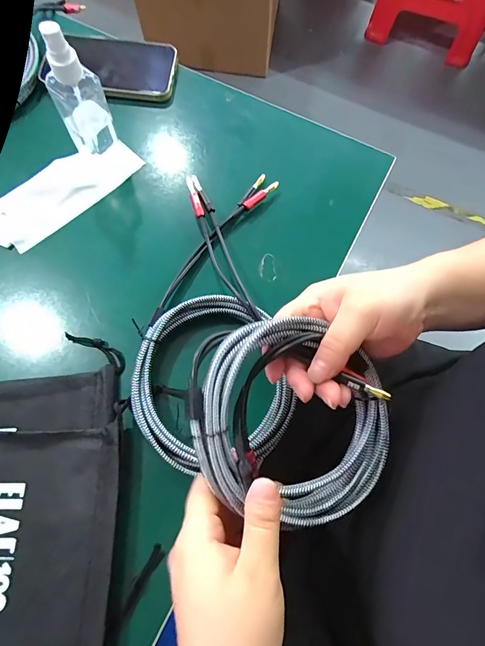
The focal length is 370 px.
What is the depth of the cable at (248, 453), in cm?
26.0
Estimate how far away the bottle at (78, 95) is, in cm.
33.8
